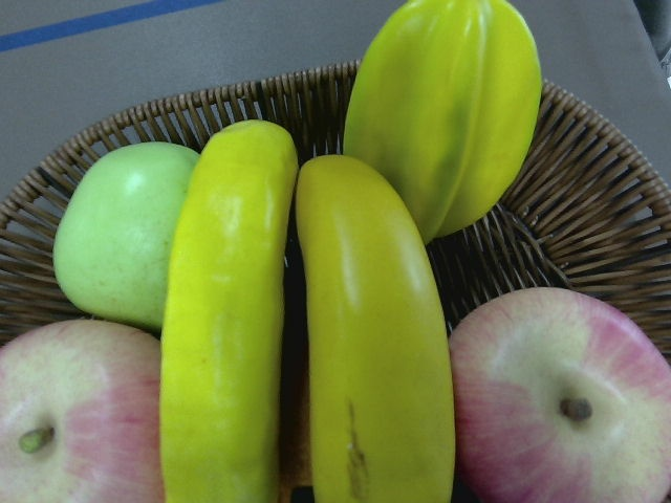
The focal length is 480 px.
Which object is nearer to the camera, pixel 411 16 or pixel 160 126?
pixel 411 16

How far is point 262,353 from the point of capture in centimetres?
14.2

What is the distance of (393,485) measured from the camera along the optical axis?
0.393 feet

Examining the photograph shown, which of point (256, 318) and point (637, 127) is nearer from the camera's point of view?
point (256, 318)

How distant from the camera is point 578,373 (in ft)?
0.486

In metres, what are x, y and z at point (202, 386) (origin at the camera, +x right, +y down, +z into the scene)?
(-0.037, 0.038, 0.136)

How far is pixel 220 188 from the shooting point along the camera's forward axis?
5.98 inches

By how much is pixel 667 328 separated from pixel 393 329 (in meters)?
0.140

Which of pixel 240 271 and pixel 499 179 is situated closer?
pixel 240 271

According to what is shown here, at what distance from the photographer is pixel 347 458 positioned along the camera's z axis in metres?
0.121

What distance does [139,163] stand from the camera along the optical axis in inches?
7.10

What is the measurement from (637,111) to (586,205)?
0.080 m

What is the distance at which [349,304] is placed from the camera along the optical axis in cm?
13.1

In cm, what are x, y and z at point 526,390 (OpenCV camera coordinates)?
(5.8, 4.3, 14.8)

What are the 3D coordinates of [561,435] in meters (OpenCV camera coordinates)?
(0.067, 0.055, 0.144)

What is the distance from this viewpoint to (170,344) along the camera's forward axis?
14.2 centimetres

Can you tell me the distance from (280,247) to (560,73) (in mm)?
201

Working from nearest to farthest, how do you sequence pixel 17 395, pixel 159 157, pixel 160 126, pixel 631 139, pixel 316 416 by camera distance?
1. pixel 316 416
2. pixel 17 395
3. pixel 159 157
4. pixel 160 126
5. pixel 631 139

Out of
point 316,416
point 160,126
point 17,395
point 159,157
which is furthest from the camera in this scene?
point 160,126

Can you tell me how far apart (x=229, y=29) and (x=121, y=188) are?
0.142 metres

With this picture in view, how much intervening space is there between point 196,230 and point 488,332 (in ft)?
0.322

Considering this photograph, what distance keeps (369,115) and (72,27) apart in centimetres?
20.5

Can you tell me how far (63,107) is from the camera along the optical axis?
265 millimetres
